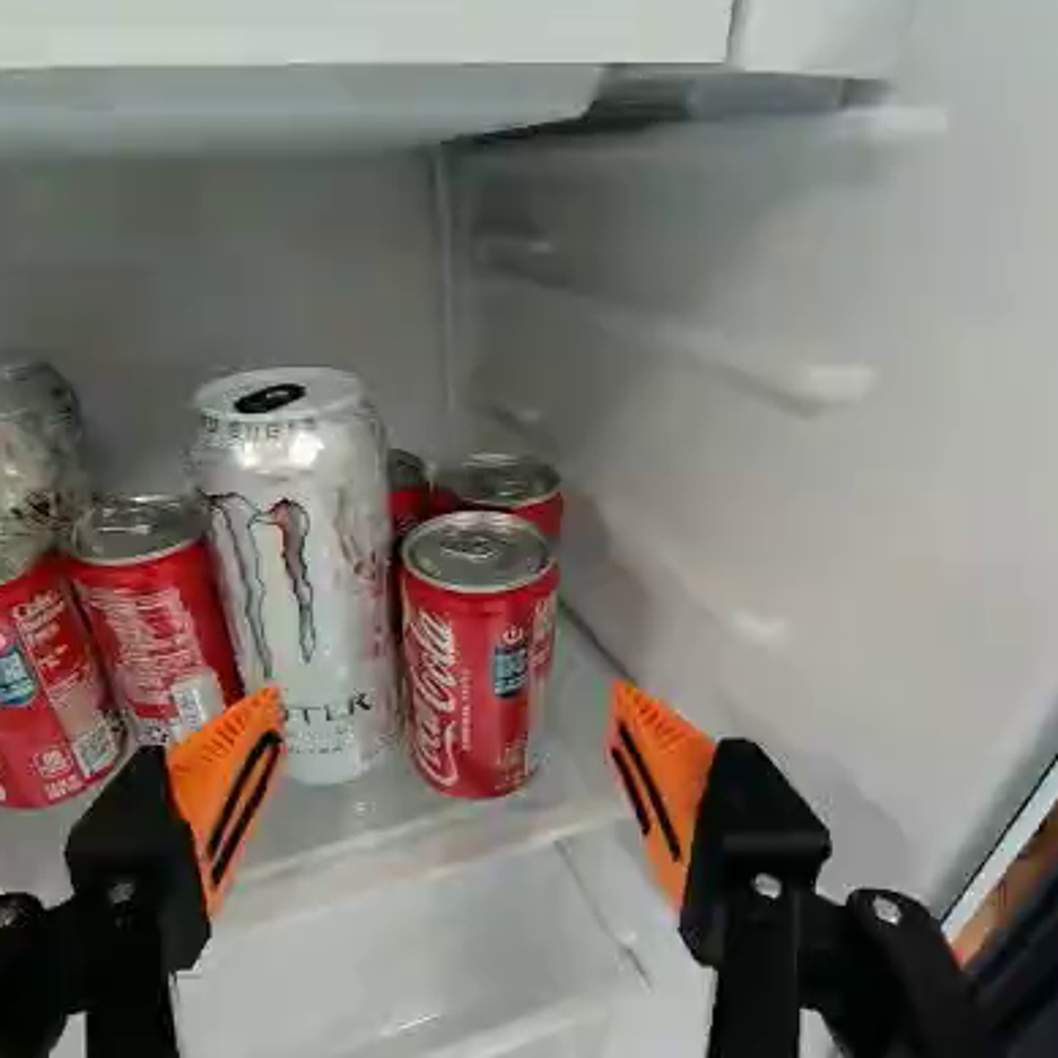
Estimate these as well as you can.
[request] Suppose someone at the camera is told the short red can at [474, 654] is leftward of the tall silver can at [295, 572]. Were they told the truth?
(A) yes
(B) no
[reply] B
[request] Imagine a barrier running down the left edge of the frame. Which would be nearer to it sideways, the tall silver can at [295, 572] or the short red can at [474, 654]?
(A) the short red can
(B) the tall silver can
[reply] B
